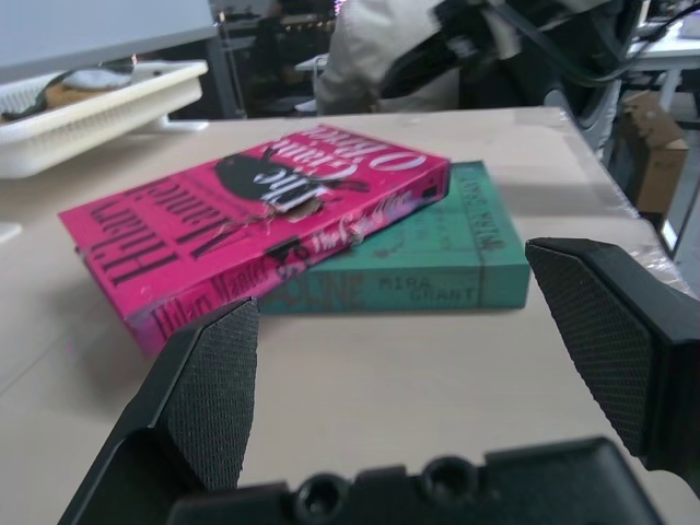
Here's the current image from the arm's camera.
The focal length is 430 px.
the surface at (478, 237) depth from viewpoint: 26.0 centimetres
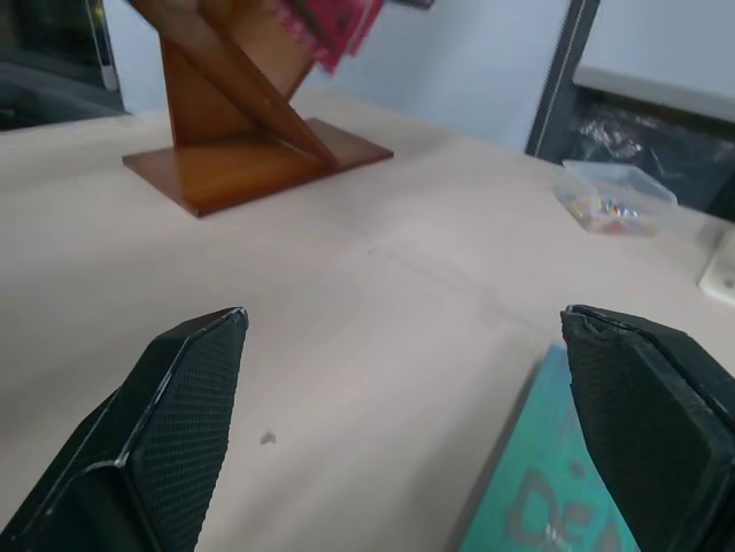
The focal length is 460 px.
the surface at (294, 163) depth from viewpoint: 54.5 centimetres
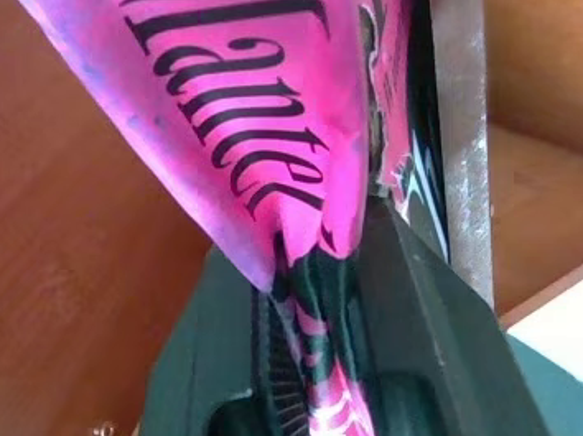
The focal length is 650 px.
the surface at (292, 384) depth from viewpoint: 7.6 centimetres
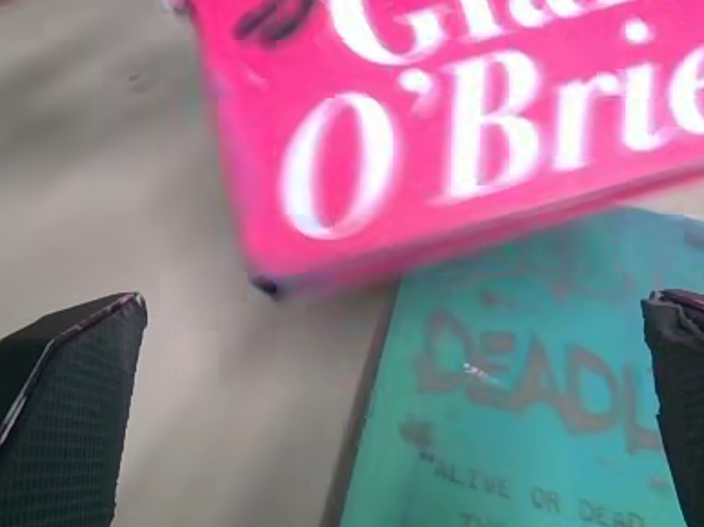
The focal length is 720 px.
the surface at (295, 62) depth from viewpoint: 16.3 centimetres
